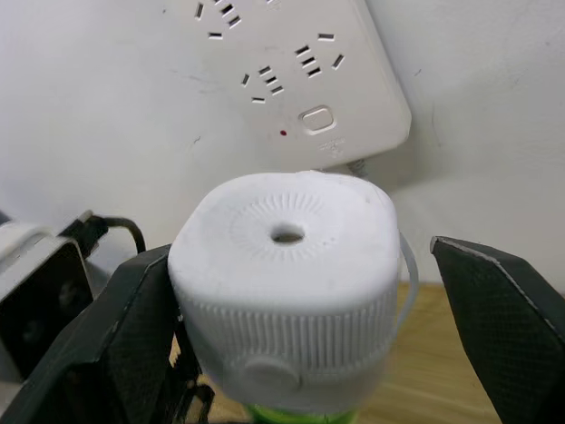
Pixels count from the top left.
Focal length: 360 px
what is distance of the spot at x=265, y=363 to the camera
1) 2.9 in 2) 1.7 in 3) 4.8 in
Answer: 1
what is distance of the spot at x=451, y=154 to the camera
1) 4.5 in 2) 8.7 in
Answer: 2
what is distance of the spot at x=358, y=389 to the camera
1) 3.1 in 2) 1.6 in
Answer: 1
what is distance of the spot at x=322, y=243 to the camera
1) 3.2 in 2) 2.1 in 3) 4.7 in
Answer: 1
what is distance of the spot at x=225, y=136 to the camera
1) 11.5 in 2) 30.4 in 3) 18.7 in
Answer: 1
